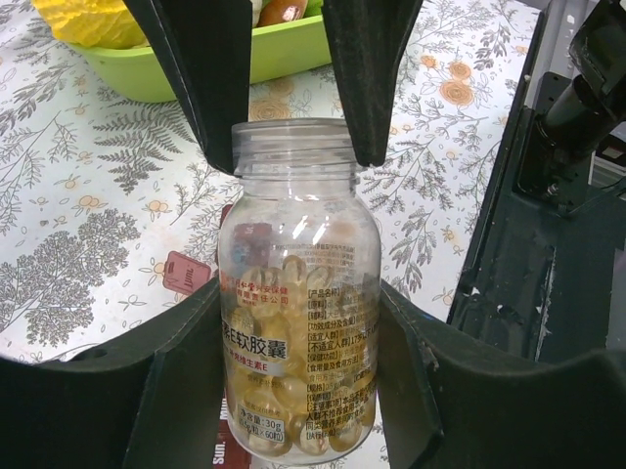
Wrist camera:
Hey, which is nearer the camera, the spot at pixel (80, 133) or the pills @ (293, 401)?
the pills @ (293, 401)
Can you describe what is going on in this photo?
A clear bottle of yellowish softgel capsules is held up between black gripper fingers above a surface with a floral and leaf pattern. A green container with something yellow in it sits at the top left. Black mechanical equipment is visible on the right.
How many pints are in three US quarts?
Six pints.
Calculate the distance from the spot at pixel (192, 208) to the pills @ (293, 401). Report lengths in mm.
~267 mm
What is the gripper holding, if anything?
It is holding a clear bottle with capsules inside.
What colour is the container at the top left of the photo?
It is bright green.
